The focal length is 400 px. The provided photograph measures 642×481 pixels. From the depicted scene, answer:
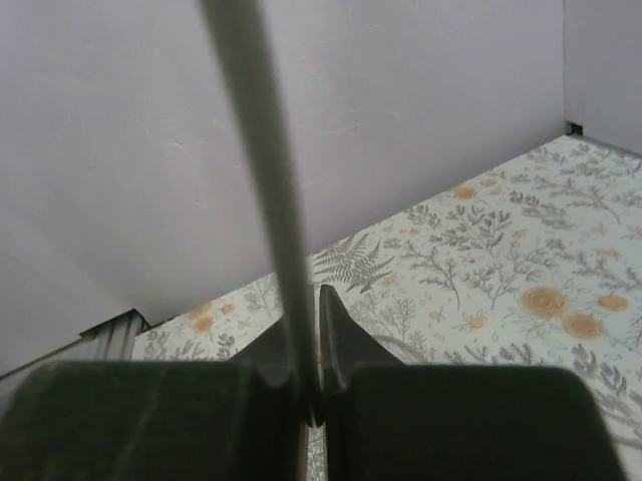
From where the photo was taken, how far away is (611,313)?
1.134ft

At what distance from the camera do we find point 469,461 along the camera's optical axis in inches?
1.13

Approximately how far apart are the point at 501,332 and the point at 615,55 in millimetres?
410

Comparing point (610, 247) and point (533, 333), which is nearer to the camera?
point (533, 333)

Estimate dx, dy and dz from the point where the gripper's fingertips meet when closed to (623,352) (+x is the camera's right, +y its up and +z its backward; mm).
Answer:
(247, -68, -167)

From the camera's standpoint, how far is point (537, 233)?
45.2 cm

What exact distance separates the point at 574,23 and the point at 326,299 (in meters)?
0.625

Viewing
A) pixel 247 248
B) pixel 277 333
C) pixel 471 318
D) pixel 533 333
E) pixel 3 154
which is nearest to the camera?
pixel 277 333

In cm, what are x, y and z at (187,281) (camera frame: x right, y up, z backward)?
(-20.2, -5.5, -59.3)

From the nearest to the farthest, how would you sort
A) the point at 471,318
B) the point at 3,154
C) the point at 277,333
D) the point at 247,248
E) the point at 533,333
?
the point at 277,333, the point at 533,333, the point at 471,318, the point at 3,154, the point at 247,248

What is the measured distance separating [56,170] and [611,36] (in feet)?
2.347

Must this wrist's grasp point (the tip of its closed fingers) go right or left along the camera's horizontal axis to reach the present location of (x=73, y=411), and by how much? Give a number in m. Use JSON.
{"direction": "left", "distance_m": 0.018}

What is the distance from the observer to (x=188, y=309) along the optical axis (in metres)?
0.616

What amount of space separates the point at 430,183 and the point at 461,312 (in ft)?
0.880

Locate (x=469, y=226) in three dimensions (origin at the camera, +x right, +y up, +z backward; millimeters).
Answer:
(189, 23, -502)

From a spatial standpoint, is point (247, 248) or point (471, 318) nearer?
point (471, 318)

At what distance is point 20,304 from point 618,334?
71.1 centimetres

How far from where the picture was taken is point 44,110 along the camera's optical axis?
44.1 centimetres

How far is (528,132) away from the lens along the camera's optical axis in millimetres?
619

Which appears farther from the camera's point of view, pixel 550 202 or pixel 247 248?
pixel 247 248

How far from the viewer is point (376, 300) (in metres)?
0.457

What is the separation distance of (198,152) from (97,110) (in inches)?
4.74

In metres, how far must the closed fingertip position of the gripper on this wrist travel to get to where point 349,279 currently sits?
0.356

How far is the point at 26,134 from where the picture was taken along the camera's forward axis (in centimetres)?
44.8

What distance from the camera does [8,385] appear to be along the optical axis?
582mm

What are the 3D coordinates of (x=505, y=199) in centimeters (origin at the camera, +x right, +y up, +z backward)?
(24.4, 6.0, -52.1)

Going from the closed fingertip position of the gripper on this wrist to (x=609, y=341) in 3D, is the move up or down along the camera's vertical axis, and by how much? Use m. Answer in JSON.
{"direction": "down", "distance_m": 0.062}
